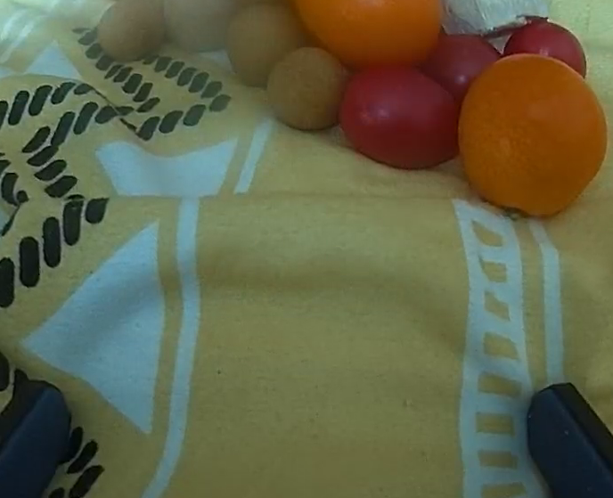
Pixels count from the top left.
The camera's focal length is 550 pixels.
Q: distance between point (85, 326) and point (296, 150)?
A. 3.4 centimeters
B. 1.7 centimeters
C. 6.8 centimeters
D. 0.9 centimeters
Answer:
C
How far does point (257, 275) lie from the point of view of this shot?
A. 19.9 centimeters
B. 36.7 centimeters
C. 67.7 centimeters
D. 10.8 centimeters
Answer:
D
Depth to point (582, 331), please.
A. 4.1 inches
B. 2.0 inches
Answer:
A
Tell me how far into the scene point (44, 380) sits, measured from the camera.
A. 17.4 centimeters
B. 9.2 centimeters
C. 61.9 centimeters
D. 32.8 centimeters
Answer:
B
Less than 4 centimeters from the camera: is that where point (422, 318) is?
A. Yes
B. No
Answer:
B
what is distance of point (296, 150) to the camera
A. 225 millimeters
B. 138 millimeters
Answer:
B
